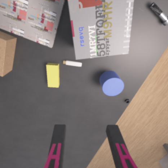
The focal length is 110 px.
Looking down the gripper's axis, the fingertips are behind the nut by 19.2 centimetres.
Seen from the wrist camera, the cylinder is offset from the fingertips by 7.3 centimetres right.
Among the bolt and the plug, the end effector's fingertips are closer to the plug.
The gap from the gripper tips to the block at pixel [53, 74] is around 19.9 centimetres.
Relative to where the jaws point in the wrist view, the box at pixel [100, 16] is 8.9 centimetres up.
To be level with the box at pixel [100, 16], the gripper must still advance 10.9 centimetres.
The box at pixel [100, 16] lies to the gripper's right.
